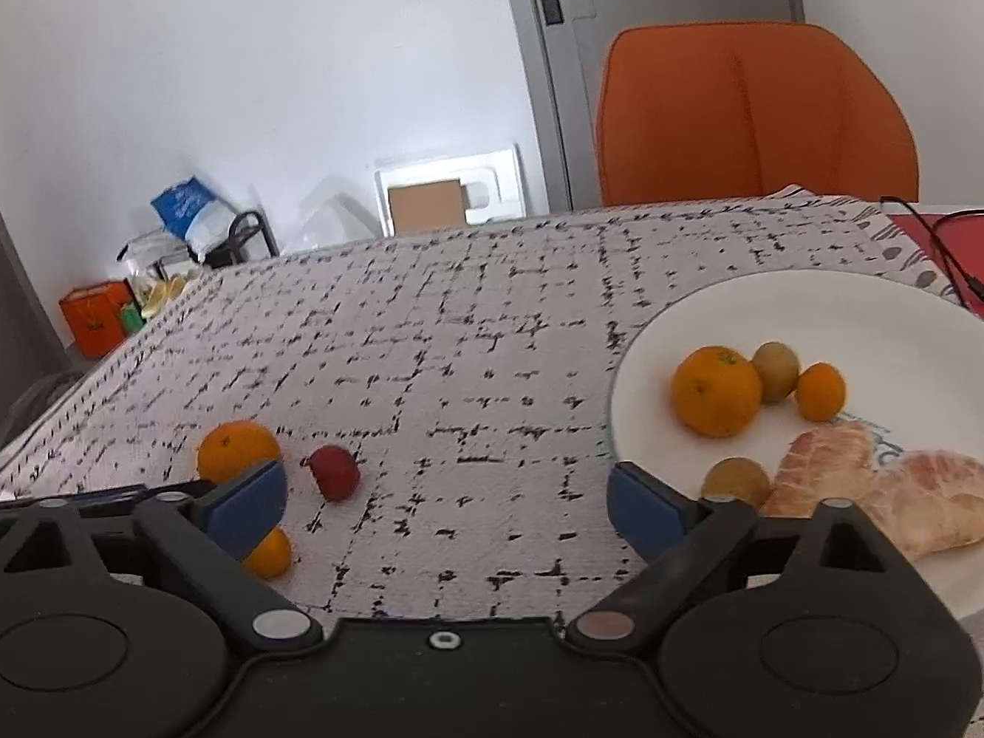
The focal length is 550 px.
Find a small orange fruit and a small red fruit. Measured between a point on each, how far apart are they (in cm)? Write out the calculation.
Small orange fruit: pixel (238, 445), depth ≈ 24.6 cm
Small red fruit: pixel (332, 465), depth ≈ 24.0 cm
Gap in the image plane ≈ 4.8 cm
Depth gap = 24.6 - 24.0 = 0.6 cm
Total distance = sqrt(gap in the image plane^2 + depth gap^2) = sqrt(4.8^2 + 0.6^2) = 4.8 cm
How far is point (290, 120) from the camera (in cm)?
171.3
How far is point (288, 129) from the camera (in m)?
1.734
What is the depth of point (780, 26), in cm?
59.6
